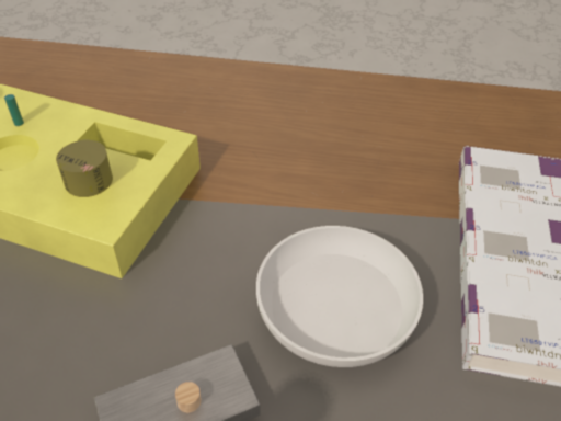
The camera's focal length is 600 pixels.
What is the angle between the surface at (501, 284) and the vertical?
90°
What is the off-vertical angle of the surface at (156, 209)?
0°
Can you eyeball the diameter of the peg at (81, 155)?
1.3 inches
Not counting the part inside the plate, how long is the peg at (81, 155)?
0.9 inches
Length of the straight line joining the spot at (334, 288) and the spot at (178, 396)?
5.0 inches
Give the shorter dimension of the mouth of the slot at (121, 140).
1.0 inches
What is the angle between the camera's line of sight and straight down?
44°
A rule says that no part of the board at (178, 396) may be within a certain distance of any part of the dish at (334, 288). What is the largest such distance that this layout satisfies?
0.9 inches
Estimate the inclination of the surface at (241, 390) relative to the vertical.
90°
